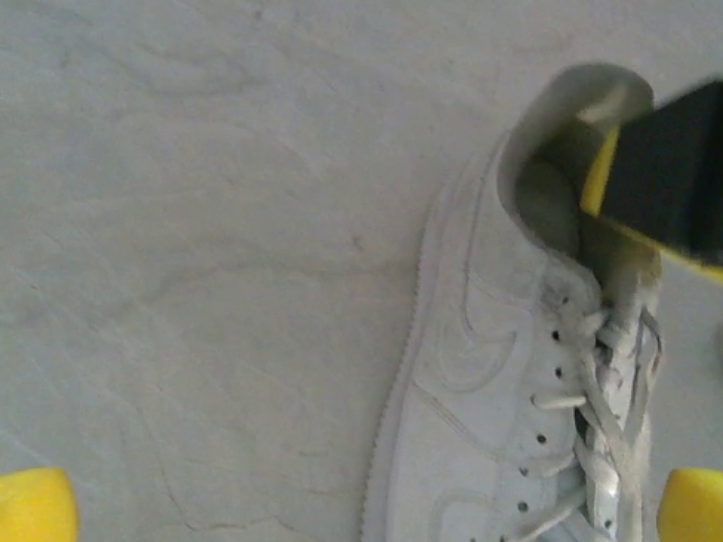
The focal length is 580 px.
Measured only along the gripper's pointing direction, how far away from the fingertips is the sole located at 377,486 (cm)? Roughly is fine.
12 cm

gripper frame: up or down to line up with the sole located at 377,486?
Down

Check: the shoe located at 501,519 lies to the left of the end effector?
No

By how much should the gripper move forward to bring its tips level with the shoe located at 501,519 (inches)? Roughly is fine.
3 in

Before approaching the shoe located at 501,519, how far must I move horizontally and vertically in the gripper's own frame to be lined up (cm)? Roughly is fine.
Right 5 cm, then down 10 cm

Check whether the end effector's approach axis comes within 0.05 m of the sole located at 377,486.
No

